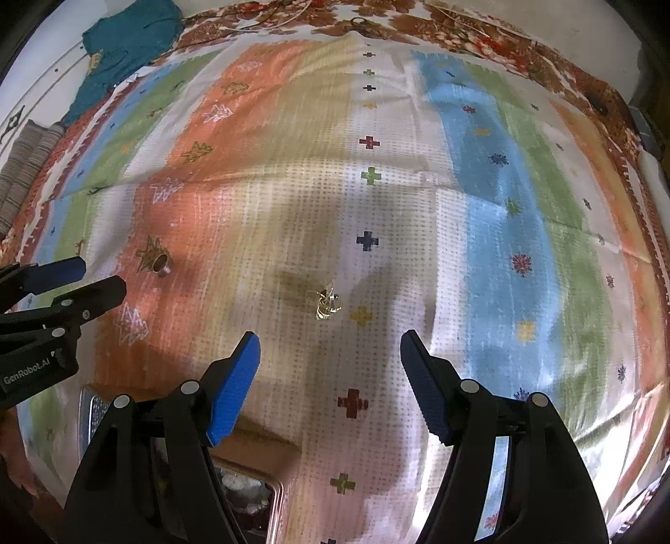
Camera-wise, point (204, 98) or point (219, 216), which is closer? Point (219, 216).
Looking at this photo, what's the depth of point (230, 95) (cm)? About 27.0 cm.
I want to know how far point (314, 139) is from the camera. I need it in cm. About 22.9 cm.
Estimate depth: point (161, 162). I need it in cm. About 23.2 cm.
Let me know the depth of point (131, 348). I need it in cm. About 16.1 cm.
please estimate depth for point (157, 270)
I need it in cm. About 18.6 cm.
